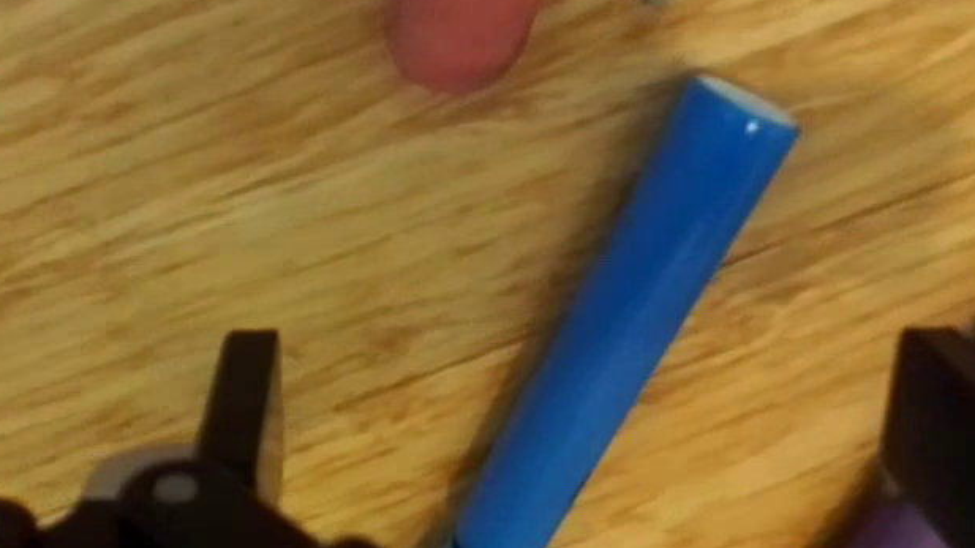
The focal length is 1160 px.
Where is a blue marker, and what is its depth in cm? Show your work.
Location: (719, 152)
Edges: (564, 324), (649, 375)
Size in pixels = √((649 − 564)² + (375 − 324)²) = 99 px
Physical size ≈ 1.6 cm
Depth = focal length × physical size / size in pixels = 1160 × 1.6 / 99 = 18.7 cm
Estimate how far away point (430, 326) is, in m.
0.202
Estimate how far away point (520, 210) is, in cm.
19.4
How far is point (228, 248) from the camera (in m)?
0.196
